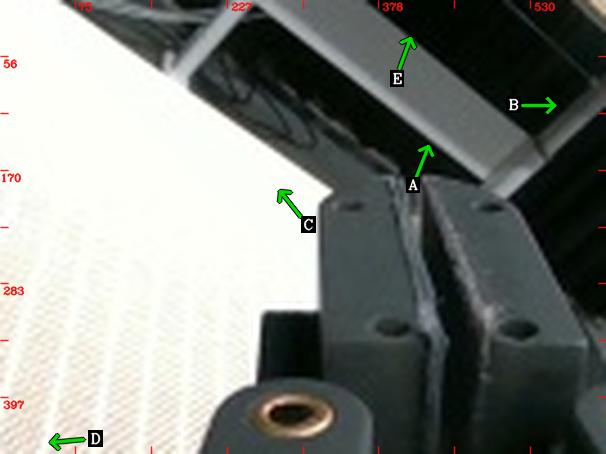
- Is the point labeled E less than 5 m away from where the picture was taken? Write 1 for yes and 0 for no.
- 1
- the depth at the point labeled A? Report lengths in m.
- around 2.61 m
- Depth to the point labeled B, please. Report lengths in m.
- around 2.35 m
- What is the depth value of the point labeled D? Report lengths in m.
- around 0.24 m
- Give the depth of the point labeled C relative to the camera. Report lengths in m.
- around 0.42 m
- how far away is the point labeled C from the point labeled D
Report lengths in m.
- around 0.20 m
